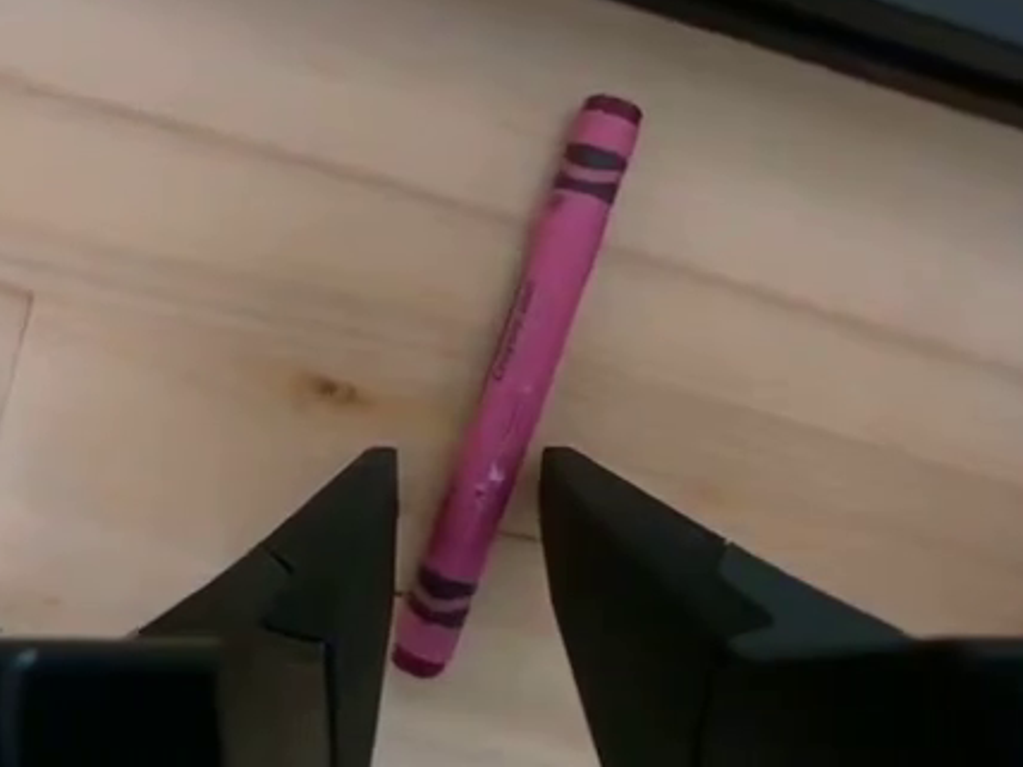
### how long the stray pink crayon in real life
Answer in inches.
3.3

